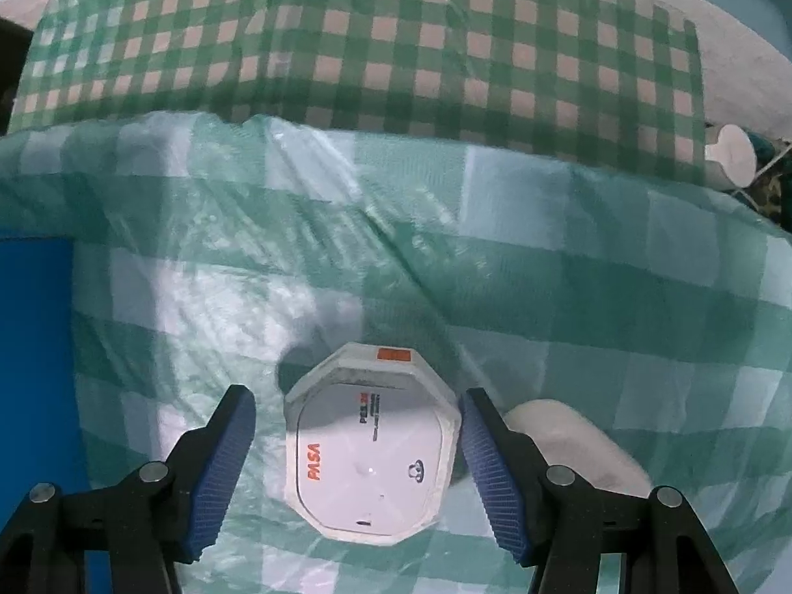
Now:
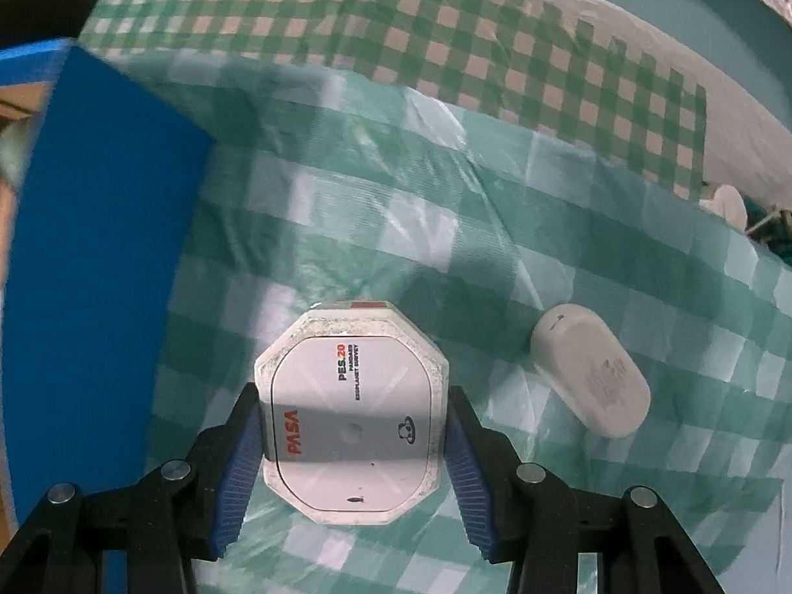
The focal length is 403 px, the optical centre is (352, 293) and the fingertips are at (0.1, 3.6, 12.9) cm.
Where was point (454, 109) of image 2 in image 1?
[340, 140]
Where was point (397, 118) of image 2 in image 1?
[257, 171]
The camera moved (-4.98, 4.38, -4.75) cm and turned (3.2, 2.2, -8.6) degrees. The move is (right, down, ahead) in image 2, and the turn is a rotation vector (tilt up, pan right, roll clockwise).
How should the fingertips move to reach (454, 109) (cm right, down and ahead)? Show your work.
Same point in image 1: (340, 140)
Lens distortion: too large to triangulate
Depth ≈ 17.0 cm
Right of the camera ≈ 4.8 cm
Down from the camera ≈ -8.6 cm
From the fingertips = (right, down, depth) − fingertips = (4.8, -8.6, 17.0) − (0.1, 3.6, 12.9) = (4.7, -12.2, 4.1) cm
Between the fingers? no
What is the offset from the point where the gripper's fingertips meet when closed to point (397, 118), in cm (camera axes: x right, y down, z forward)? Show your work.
Same point in image 1: (257, 171)
Lens distortion: small
Corrected for the turn = (257, 171) rotated by (-3.2, -2.2, 8.6) degrees = (260, 180)
Disparity in x = 260 − 397 = -137 px
Pixels from centre = 260 − 352 = -92 px
Depth = (focal length × move right − pixels from centre × move ahead) / disparity = (403 × (-4.98) − (-92) × (-4.75)) / (-137) = (-2006.94 − 437) / (-137) = -2443.94 / (-137) = 17.8 cm
Right of the camera ≈ 2.1 cm
Down from the camera ≈ -8.4 cm
From the fingertips = (right, down, depth) − fingertips = (2.1, -8.4, 17.8) − (0.1, 3.6, 12.9) = (2.0, -12.0, 4.9) cm
Between the fingers? no
